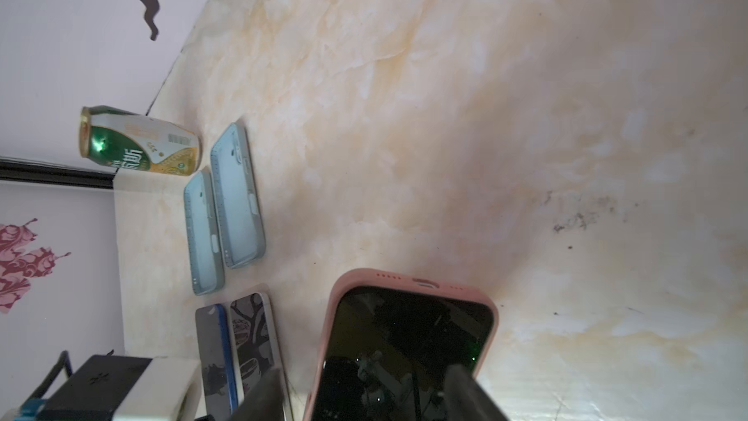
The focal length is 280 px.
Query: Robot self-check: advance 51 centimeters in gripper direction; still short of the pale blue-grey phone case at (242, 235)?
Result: no
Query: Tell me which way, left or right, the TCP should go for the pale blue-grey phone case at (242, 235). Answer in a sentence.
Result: To grasp the pale blue-grey phone case at (242, 235), the jaws have to slide left.
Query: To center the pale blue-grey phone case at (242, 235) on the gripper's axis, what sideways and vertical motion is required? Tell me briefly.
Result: The gripper should go 13.5 centimeters left and 6.5 centimeters down.
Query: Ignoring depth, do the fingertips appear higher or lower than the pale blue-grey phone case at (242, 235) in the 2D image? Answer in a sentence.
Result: In the 2D image, the fingertips appear lower than the pale blue-grey phone case at (242, 235).
